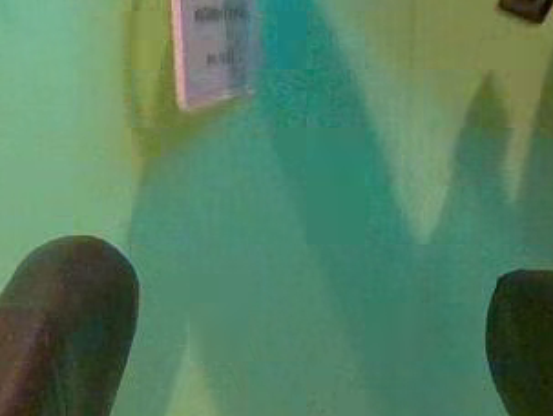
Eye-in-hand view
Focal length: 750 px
Operator: Not the pixel distance, the real one: how far is the point at (x=541, y=301) from the point at (x=201, y=13)?
(1) 0.06 meters
(2) 0.10 meters
Robot: 2
Operator: Say the depth of the point at (x=302, y=287).
(1) 0.35 meters
(2) 0.21 meters
Robot: 2
Operator: Camera-wise, the point at (x=521, y=97) or the point at (x=526, y=374), which is closer?
(1) the point at (x=526, y=374)
(2) the point at (x=521, y=97)
Robot: 1
Operator: Is the point at (x=201, y=13) less than 0.1 meters away from where the picture was taken?
(1) No
(2) Yes
Robot: 1
Operator: If I drew a straight line from the point at (x=521, y=97) to the point at (x=218, y=143), how long would it be?
(1) 0.08 meters
(2) 0.04 meters
Robot: 1
Operator: What depth does the camera see the point at (x=218, y=143) at?
(1) 0.20 meters
(2) 0.12 meters
Robot: 1
Operator: Under 0.2 meters from the camera, the point at (x=541, y=301)?
(1) Yes
(2) No
Robot: 1
Operator: Less than 0.09 meters between the lens and the point at (x=150, y=72)?
(1) No
(2) Yes
Robot: 1
